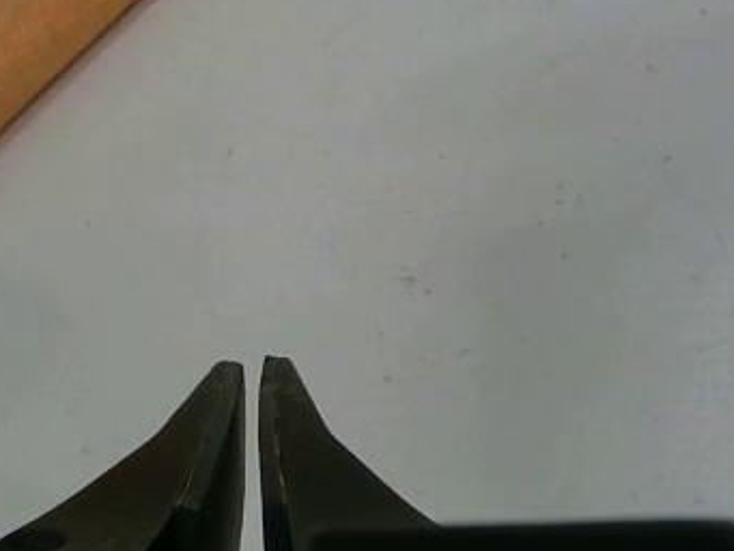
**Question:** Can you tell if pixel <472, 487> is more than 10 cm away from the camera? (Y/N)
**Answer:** Y

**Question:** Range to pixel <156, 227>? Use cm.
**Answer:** About 35.1 cm

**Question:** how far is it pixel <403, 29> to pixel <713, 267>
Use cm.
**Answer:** About 14.1 cm

